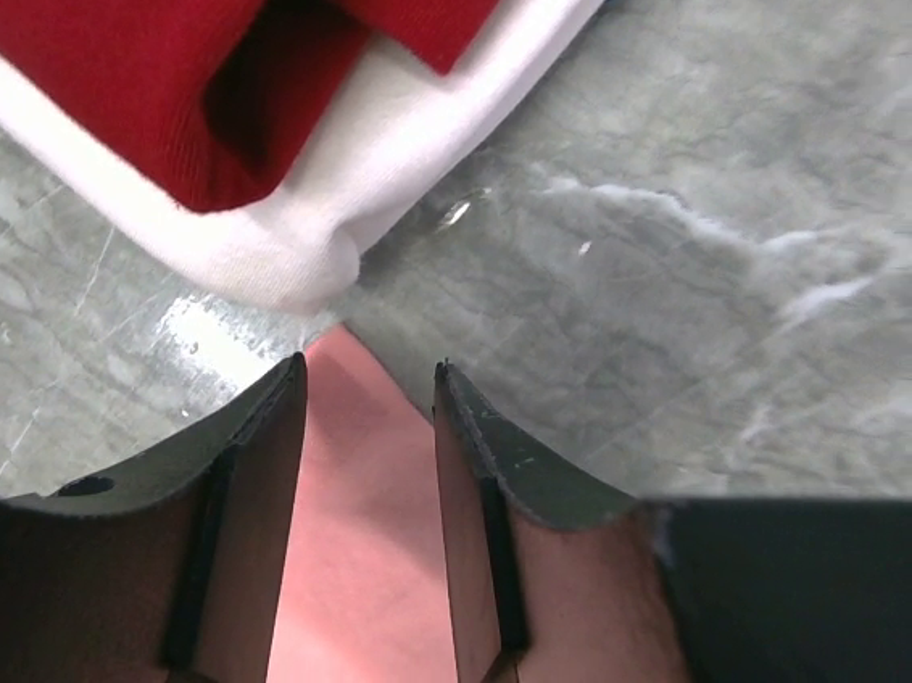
Question: How far left or right of the fingertips is the pink cloth at (361,611), in metres?
Answer: 0.002 m left

